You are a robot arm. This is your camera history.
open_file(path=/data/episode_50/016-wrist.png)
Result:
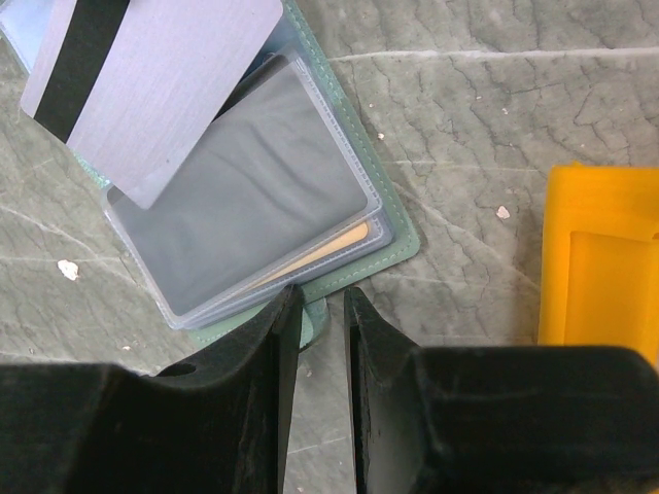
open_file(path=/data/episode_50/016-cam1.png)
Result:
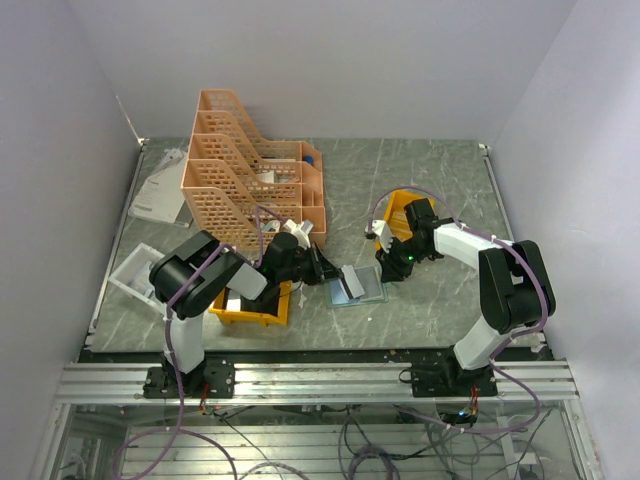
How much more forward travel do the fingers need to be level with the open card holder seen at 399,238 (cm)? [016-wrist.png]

1.0 centimeters

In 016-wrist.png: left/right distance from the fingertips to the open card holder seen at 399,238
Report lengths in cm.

right by 2.5 centimeters

